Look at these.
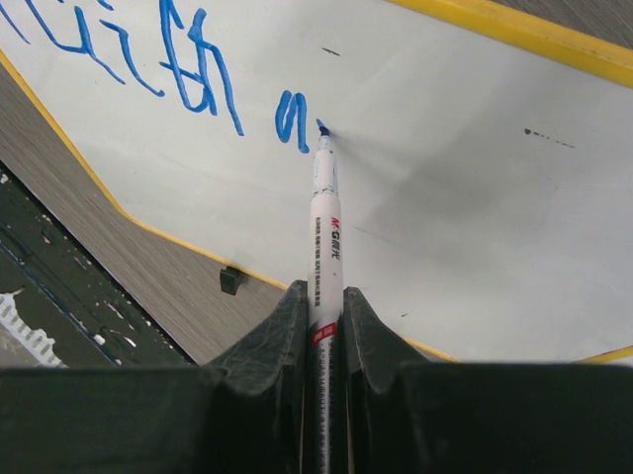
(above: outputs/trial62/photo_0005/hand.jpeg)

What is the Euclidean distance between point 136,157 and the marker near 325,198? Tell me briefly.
The segment joining point 136,157 and the marker near 325,198 has a length of 0.166 m.
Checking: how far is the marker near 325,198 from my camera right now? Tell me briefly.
The marker near 325,198 sits 0.137 m from the camera.
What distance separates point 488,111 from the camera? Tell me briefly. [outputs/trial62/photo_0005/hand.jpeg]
From where the picture was taken, point 488,111 is about 0.127 m away.
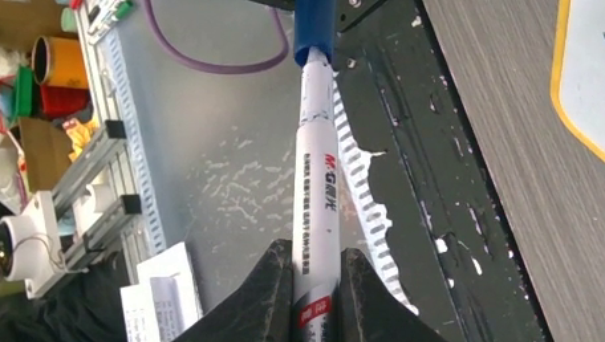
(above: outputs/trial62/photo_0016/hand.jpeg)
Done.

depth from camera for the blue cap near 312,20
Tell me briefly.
The blue cap near 312,20 lies at roughly 0.157 m from the camera.
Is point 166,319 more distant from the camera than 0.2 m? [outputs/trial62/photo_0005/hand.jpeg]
Yes
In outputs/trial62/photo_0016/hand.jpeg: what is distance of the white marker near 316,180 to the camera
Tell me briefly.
In camera coordinates, the white marker near 316,180 has a depth of 0.129 m.
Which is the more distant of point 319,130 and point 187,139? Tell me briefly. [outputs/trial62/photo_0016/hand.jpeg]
Given point 319,130 and point 187,139, the farther one from the lens is point 187,139.
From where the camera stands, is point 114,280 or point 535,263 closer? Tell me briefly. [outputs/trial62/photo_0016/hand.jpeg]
Comparing point 114,280 and point 535,263, the smaller distance from the camera belongs to point 535,263.
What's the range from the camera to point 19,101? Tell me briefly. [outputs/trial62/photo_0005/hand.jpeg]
Along the camera's viewing axis, point 19,101 is 0.403 m out.
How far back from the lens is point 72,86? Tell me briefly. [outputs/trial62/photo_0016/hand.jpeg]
The z-distance from the camera to point 72,86 is 2.809 m.
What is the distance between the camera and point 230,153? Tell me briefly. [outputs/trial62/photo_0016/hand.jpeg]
The z-distance from the camera to point 230,153 is 0.651 m.
